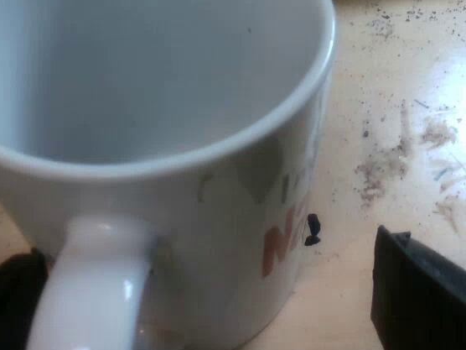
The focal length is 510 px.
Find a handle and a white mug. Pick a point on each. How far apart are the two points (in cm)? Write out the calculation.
Handle: pixel (83, 329), depth: about 7.3 cm
White mug: pixel (135, 107), depth: about 15.8 cm
Gap across the image: about 4.3 cm
Depth gap = 15.8 - 7.3 = 8.5 cm
Distance = sqrt(gap across the image^2 + depth gap^2) = sqrt(4.3^2 + 8.5^2) = 9.5 cm
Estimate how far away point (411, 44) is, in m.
0.23
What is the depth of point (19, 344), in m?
0.09
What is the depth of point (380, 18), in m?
0.25
